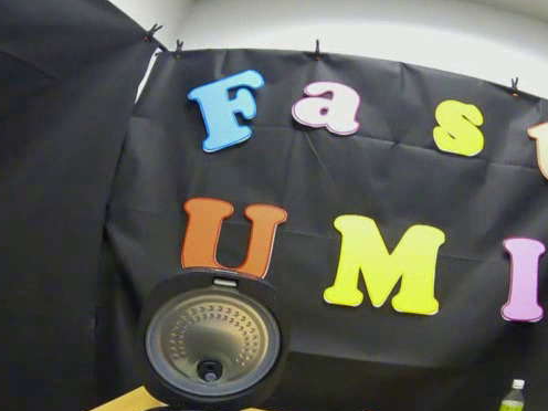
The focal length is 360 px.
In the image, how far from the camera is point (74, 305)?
0.87 metres

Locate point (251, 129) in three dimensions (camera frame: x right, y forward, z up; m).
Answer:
(-0.071, 1.090, 0.273)

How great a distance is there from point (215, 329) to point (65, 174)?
729 mm

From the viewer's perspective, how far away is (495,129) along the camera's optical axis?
991 mm

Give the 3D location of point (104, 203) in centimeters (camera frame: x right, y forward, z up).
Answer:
(-51.8, 99.9, 2.5)

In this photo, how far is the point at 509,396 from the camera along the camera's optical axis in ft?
1.78

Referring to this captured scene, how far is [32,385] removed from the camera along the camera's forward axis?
68.8 cm

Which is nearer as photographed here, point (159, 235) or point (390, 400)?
point (390, 400)

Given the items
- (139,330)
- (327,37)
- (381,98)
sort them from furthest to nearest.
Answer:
1. (327,37)
2. (381,98)
3. (139,330)

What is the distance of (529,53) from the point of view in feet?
4.19

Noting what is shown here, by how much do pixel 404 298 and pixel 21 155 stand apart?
112.2 centimetres

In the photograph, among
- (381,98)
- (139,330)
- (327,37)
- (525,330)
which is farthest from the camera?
(327,37)

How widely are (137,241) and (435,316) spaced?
0.90m

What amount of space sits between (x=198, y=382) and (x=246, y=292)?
18.1 cm

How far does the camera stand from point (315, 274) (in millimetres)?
930

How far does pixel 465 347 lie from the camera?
0.80 meters

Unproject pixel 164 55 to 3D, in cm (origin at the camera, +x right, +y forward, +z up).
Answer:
(-42.2, 122.1, 68.0)

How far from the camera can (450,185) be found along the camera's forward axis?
955 mm

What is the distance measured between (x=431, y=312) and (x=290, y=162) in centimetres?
63.5

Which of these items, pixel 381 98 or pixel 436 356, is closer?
pixel 436 356

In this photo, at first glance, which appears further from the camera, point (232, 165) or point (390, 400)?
point (232, 165)

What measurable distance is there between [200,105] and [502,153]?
39.30 inches

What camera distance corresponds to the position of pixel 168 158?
1082 mm
